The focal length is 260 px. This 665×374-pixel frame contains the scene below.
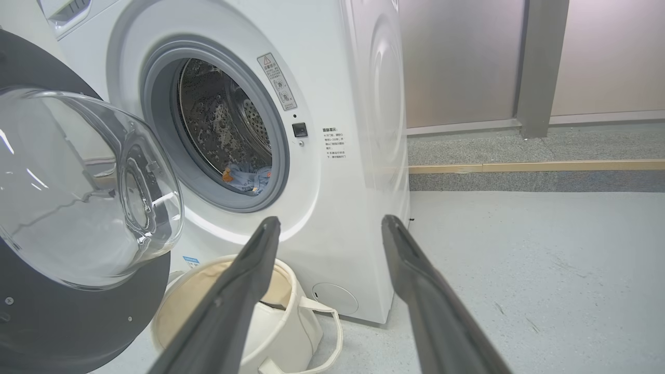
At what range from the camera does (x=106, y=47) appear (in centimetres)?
45.6

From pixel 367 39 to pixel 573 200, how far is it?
91.8cm

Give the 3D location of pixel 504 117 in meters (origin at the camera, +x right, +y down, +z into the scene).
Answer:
(0.780, -0.309, 1.127)

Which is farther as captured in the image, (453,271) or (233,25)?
(453,271)

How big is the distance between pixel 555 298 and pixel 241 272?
746mm

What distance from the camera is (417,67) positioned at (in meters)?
1.131

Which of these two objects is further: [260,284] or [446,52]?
[446,52]

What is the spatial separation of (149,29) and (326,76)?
0.335 metres

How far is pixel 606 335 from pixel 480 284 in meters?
0.241

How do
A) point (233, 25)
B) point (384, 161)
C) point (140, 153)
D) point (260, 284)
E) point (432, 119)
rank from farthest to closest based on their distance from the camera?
1. point (432, 119)
2. point (384, 161)
3. point (140, 153)
4. point (233, 25)
5. point (260, 284)

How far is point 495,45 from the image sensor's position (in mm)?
1006

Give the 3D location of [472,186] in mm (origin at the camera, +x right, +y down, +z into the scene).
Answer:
(561, 3, 1001)

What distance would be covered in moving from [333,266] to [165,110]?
487 millimetres

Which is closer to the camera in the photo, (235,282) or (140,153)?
(235,282)

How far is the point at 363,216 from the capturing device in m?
0.433

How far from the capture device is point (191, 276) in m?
0.576

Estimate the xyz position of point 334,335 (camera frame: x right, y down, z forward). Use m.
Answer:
(0.009, 0.356, 0.599)

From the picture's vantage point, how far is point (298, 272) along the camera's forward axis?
22.60 inches

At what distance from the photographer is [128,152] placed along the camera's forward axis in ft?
1.326

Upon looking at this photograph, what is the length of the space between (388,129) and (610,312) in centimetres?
60.1

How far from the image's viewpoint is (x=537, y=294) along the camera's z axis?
1.865 ft

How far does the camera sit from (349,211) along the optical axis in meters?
0.438

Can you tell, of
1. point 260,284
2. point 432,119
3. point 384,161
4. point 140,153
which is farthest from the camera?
point 432,119
